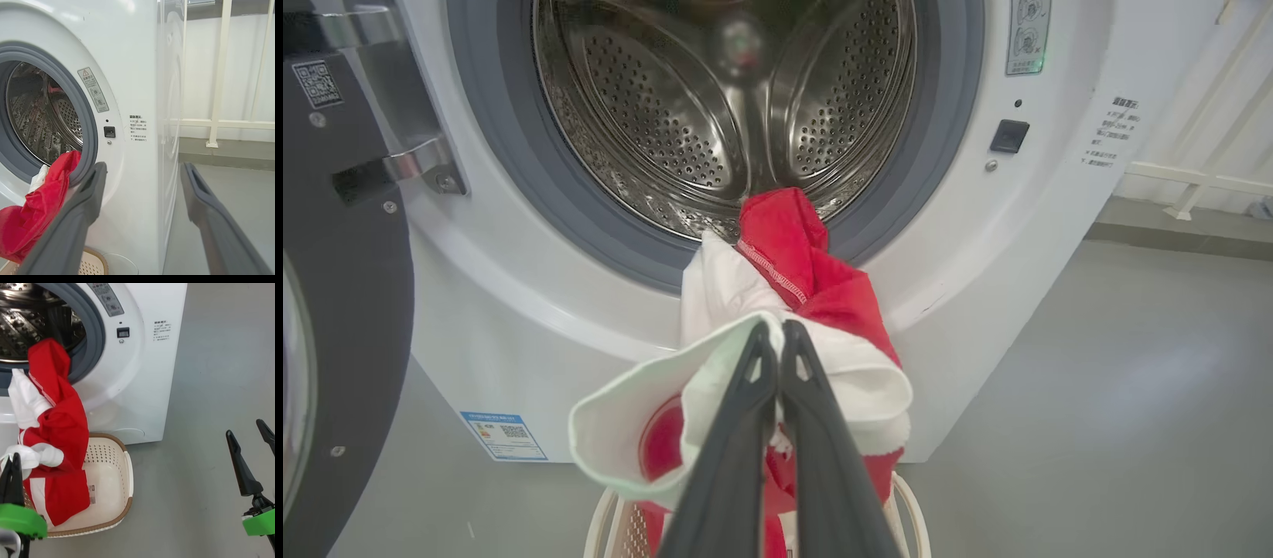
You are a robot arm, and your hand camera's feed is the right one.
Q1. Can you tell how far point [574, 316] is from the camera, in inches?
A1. 13.8 inches

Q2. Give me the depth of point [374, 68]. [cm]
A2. 19.9 centimetres

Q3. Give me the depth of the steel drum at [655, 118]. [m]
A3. 0.575 metres

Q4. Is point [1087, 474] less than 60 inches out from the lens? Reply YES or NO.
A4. YES

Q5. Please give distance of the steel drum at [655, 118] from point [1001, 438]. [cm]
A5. 77.0 centimetres

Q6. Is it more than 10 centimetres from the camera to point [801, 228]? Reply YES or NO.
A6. YES

